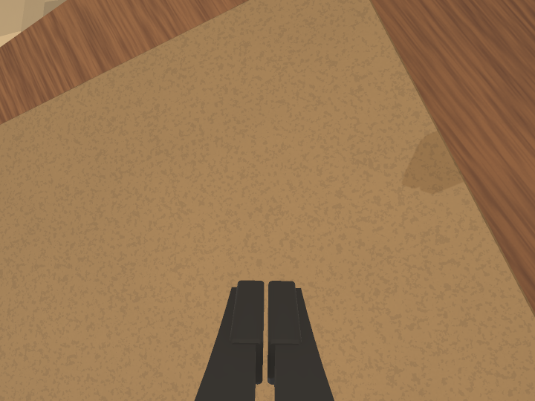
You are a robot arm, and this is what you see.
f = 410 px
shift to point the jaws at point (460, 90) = right: 3.4 inches / up: 1.5 inches
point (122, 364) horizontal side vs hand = left
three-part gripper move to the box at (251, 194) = left: 0.2 inches / up: 0.4 inches / forward: 1.8 inches
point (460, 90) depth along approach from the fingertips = 4.2 inches
